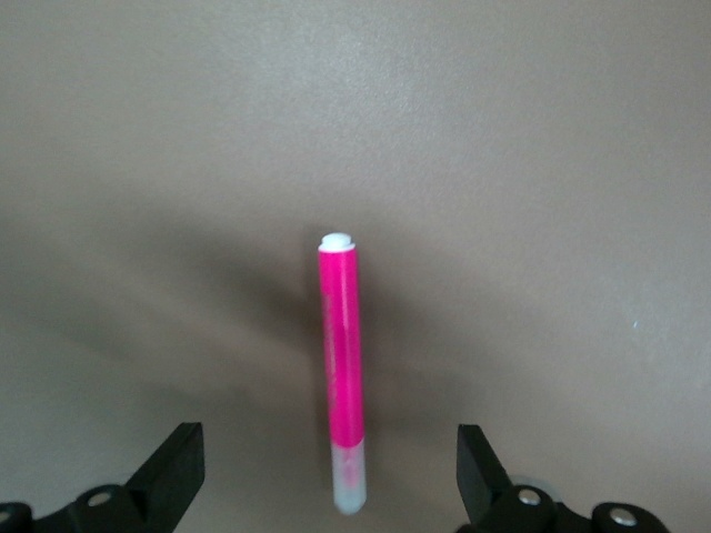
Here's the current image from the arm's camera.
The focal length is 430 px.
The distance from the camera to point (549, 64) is 7 inches.
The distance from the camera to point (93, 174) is 7 inches.
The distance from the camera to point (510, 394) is 8 inches.
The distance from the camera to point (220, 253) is 7 inches.
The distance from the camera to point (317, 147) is 7 inches.
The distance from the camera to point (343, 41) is 7 inches.
